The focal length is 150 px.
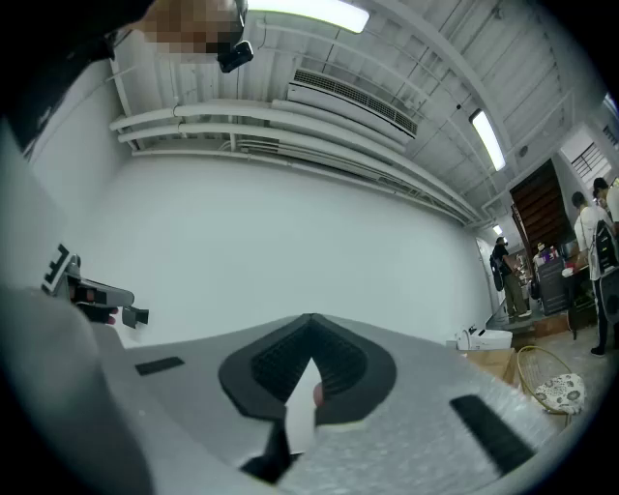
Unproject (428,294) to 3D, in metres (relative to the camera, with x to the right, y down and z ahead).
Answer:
(1.344, 0.568, 1.324)

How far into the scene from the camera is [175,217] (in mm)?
911

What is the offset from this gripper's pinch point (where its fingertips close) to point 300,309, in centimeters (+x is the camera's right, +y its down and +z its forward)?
(-5.5, 38.4, 80.9)

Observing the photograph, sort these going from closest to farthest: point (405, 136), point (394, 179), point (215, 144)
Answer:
1. point (405, 136)
2. point (215, 144)
3. point (394, 179)

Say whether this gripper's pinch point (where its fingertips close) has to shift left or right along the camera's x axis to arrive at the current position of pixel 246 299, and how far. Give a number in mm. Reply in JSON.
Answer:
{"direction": "left", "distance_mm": 396}

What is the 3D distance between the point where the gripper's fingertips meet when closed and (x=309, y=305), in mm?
916

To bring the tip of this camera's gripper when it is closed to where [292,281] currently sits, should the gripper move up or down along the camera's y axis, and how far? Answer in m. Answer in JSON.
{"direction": "down", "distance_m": 0.209}

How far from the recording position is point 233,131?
3.372 feet

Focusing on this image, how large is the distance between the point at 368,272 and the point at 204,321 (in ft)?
4.19

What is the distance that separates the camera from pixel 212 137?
1.39 metres

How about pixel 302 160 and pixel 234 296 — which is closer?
pixel 234 296

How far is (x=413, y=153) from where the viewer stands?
1.57 meters

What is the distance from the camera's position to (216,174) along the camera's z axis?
1.19 metres

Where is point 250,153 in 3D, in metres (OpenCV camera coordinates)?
(-0.599, -0.929, 1.287)

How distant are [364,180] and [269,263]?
148.1 cm

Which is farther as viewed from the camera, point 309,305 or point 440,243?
point 440,243

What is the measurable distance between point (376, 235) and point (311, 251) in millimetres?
756

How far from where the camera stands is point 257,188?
1.25 meters

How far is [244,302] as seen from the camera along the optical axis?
2.748 ft

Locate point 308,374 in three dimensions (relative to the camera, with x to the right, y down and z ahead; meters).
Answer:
(-0.010, 0.817, 0.730)

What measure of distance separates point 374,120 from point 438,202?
2.04 m

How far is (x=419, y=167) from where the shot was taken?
1414mm

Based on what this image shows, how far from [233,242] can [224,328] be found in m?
0.58

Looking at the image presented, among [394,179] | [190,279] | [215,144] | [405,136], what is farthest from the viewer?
[394,179]

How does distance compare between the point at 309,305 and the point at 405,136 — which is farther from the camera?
the point at 405,136

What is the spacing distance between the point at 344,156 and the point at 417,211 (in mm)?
1555

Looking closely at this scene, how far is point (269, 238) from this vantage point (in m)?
1.07
